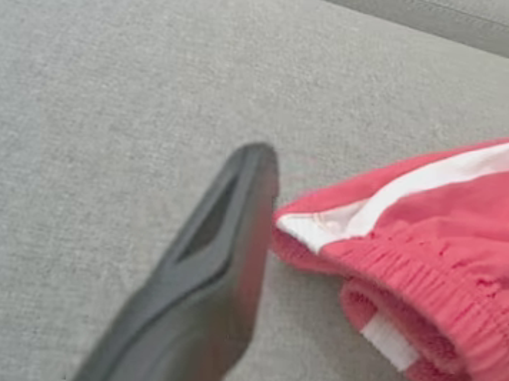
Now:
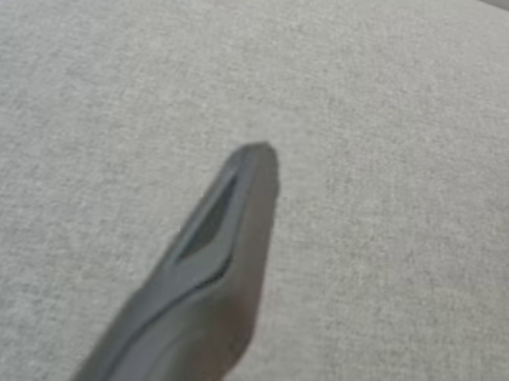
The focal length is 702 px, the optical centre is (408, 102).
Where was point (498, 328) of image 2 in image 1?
hidden
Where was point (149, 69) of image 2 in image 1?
[182, 123]
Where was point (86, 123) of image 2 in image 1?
[129, 174]
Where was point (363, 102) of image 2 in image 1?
[375, 147]
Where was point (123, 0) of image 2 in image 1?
[155, 62]
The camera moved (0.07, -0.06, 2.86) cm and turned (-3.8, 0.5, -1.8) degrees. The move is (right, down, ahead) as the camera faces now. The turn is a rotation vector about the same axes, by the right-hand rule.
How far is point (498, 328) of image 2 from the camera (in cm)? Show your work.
In image 1: hidden, so can't triangulate
Depth by eye ≈ 23.6 cm
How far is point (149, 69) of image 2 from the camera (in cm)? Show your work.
In image 1: (182, 123)
Lens distortion: small
With the camera's turn undone = (182, 123) rotated by (3.8, -0.5, 1.8) degrees = (175, 69)
Parallax in x = 175 - 149 = 26 px
Pixels from centre = 175 - 408 = -233 px
Depth = (focal length * move right - pixels from centre * move ahead) / parallax = (702 * 0.07 - (-233) * 2.86) / 26 = (49.14 - (-666.38)) / 26 = 715.52 / 26 = 27.5 cm
